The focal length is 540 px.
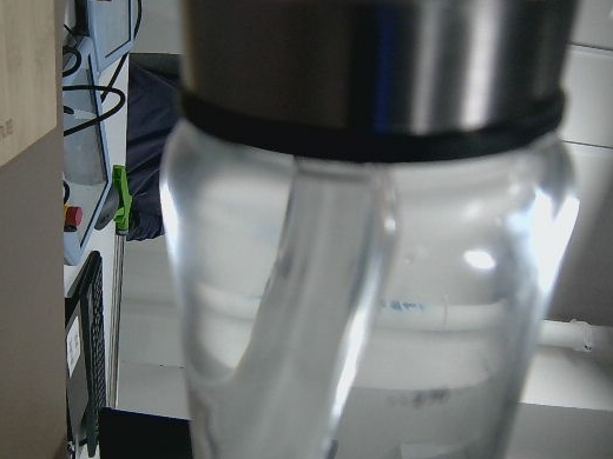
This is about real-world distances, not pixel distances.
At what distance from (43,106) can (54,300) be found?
0.228m

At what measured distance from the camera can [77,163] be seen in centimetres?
78.3

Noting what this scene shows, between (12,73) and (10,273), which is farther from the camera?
(10,273)

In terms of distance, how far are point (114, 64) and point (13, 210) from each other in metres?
0.605

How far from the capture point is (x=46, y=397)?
1.884 ft

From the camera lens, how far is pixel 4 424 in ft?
1.530

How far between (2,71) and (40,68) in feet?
0.201

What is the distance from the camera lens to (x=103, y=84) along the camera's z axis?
0.917 metres

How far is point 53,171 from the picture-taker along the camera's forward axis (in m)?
0.499

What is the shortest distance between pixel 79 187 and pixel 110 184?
0.160 meters

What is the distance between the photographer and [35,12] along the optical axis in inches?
14.92

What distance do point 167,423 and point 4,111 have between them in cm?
48.8

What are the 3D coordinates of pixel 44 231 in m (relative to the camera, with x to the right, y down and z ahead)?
(-0.244, 0.002, 0.498)

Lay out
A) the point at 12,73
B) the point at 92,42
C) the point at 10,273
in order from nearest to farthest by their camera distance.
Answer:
the point at 12,73 → the point at 10,273 → the point at 92,42

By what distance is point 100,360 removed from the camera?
103.8 cm

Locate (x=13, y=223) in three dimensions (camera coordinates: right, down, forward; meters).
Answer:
(-0.235, -0.005, 0.428)

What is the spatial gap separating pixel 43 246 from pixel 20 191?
3.22 inches

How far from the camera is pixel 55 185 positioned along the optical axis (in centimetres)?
51.1

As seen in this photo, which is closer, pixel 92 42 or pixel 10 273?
pixel 10 273

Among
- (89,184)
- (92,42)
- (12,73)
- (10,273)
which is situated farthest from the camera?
(89,184)

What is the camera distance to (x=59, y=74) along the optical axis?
45.7 cm

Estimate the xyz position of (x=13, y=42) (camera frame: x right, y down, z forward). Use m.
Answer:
(-0.195, -0.124, 0.351)
